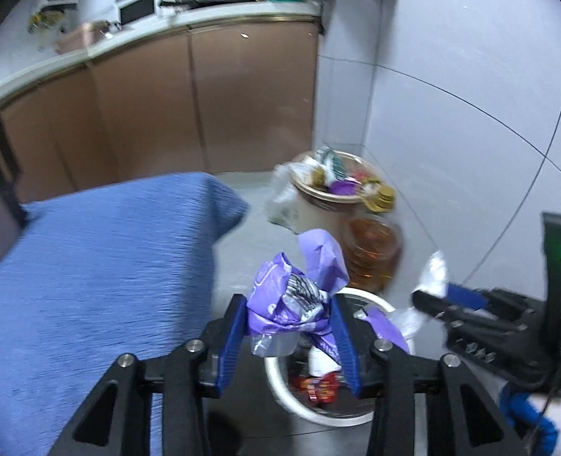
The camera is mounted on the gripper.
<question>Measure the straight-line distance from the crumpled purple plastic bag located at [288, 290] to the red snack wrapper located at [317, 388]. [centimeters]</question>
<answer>Looks like 41.8 cm.</answer>
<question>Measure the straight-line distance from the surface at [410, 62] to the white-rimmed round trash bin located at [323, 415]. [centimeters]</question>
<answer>Looks like 74.0 cm.</answer>
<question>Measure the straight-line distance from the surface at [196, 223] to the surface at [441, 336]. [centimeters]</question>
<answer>Looks like 53.4 cm.</answer>
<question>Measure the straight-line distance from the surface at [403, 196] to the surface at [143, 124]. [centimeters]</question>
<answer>Looks like 97.8 cm.</answer>
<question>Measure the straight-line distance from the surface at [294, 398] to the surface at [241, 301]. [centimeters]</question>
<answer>Looks like 27.8 cm.</answer>
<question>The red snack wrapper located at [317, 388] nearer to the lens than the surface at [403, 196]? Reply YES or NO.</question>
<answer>YES</answer>
